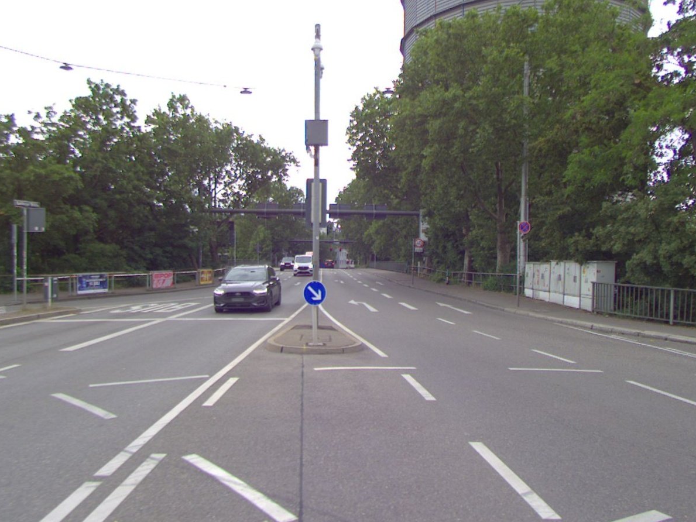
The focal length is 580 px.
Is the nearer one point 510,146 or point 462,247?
point 510,146

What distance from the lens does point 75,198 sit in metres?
34.2

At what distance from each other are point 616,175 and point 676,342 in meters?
8.94

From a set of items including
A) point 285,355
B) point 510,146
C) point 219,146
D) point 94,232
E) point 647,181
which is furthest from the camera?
point 219,146

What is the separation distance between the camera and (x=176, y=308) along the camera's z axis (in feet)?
61.8

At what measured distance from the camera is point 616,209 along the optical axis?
20.4 m

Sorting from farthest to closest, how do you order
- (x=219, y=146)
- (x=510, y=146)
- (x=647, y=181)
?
(x=219, y=146) → (x=510, y=146) → (x=647, y=181)

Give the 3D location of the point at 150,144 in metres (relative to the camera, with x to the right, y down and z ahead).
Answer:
(-13.37, -7.58, 38.91)

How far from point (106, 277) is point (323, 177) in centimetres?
1970

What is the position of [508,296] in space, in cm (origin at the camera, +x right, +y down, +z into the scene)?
(657, 139, 2414)

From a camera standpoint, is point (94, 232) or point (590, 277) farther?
point (94, 232)

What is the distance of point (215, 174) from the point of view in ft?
163

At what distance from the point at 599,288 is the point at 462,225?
18614 millimetres

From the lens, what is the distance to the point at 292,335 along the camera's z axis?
10.3 meters

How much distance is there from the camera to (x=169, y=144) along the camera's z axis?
130 feet

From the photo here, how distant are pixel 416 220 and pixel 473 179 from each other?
22830mm

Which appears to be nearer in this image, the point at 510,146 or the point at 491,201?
the point at 510,146

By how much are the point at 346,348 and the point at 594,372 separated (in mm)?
3773

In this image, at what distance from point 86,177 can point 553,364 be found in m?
35.6

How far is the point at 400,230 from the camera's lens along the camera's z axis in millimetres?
65204

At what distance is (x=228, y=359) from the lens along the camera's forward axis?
8.68 metres

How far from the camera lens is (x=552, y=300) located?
22.0 m

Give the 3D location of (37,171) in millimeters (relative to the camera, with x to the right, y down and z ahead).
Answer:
(-14619, -4030, 26761)
